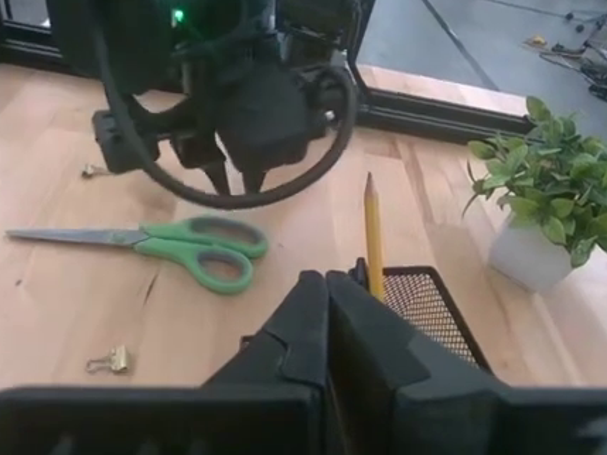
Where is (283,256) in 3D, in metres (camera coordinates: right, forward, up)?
(-0.017, 0.378, -0.024)

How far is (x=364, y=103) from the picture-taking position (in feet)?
1.901

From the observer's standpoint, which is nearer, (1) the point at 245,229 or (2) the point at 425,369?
(2) the point at 425,369

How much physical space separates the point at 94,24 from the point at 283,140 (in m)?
0.110

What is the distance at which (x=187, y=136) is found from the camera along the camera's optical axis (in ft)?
0.962

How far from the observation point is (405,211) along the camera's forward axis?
46.2cm

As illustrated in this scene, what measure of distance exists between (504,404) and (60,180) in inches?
16.39

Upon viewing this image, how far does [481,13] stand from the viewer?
13.381 feet

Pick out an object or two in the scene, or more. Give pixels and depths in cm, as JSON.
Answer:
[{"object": "small binder clip", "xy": [109, 361], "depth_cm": 27.9}]

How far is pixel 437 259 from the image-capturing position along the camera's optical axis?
1.380ft

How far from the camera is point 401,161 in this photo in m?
0.528

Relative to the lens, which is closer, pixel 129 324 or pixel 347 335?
pixel 347 335

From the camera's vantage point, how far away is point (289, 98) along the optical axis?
10.45 inches

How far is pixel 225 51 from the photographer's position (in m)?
0.256

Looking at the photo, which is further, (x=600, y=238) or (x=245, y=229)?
(x=245, y=229)

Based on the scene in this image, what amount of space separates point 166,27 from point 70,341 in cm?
20.1

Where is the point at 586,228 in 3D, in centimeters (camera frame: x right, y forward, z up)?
(20.3, 33.6, 0.0)

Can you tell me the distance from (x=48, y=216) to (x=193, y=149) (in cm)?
14.5
